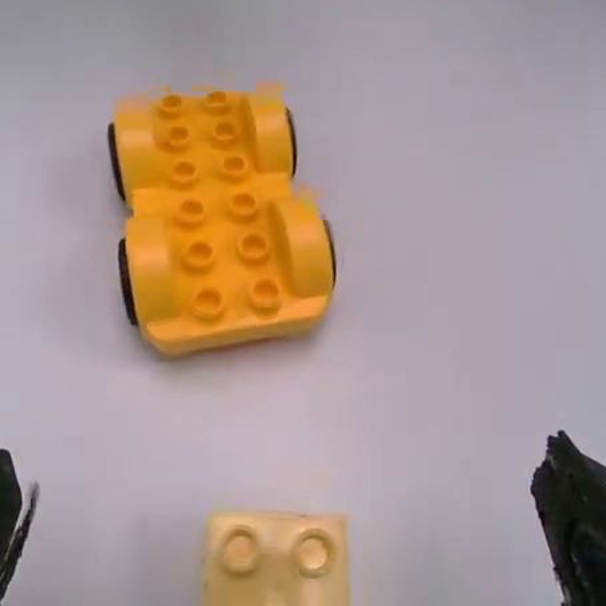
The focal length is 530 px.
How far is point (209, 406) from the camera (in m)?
0.15
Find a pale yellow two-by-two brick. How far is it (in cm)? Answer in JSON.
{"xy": [275, 562], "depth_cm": 11.4}
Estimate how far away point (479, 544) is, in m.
0.14
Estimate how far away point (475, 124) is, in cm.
22.0
